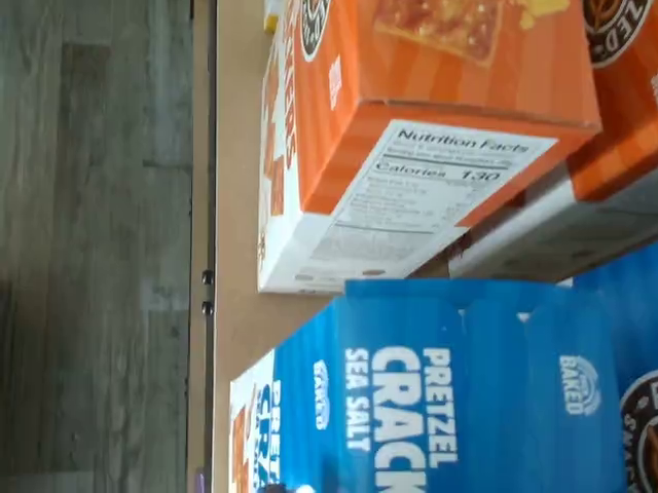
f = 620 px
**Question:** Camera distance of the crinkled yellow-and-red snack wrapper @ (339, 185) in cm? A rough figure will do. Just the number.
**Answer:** not visible

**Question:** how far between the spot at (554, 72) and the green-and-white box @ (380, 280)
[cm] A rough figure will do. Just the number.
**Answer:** can't see any green-and-white box

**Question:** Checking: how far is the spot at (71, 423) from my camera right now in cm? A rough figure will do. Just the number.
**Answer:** 96

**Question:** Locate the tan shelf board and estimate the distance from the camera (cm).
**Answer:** (231, 205), 37 cm

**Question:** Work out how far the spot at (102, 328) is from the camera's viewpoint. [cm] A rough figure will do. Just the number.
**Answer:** 101

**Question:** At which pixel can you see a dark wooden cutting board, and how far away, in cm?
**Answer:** not found

